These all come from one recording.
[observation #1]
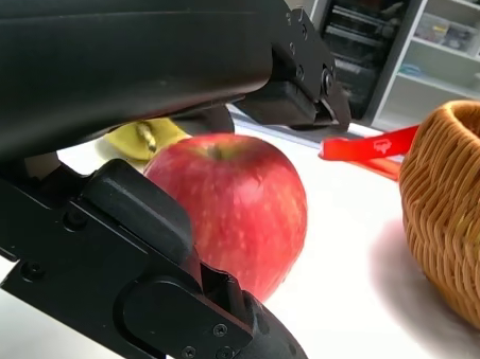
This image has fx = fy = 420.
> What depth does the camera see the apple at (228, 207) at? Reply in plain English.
Maybe 144 millimeters.
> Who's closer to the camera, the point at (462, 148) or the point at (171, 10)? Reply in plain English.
Closer: the point at (171, 10)
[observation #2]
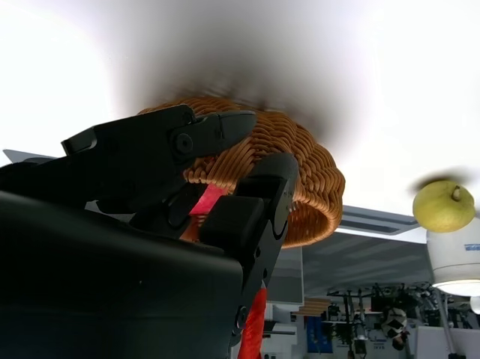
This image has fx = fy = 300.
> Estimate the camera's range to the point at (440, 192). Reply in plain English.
The depth is 303 millimeters.
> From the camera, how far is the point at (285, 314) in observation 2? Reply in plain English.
It's 2536 millimeters away.
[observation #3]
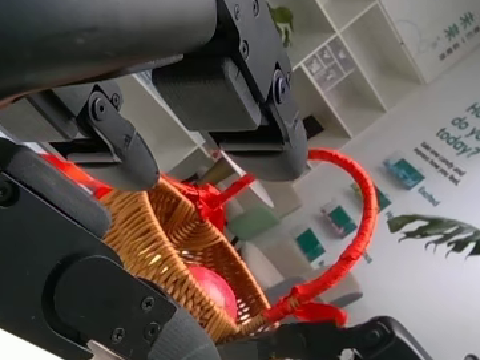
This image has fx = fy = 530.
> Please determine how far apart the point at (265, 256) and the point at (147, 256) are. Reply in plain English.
3287 millimeters or so.
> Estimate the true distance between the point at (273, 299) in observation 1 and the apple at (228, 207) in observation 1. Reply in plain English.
approx 81 millimeters
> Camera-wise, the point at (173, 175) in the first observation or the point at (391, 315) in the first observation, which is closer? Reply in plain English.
The point at (173, 175) in the first observation is closer.
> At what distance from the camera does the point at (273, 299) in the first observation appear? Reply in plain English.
The depth is 204 millimeters.
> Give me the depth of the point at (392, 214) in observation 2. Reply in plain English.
426 millimeters or so.
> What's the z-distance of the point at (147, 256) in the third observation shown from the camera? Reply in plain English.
372 millimeters.
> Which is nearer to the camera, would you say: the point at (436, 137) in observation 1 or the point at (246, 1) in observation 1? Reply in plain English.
The point at (246, 1) in observation 1 is the nearer one.
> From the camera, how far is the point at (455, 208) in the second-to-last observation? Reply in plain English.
Its depth is about 295 millimeters.
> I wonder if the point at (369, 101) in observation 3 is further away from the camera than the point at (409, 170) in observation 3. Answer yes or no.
yes
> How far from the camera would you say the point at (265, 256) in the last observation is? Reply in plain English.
3618 millimeters or so.
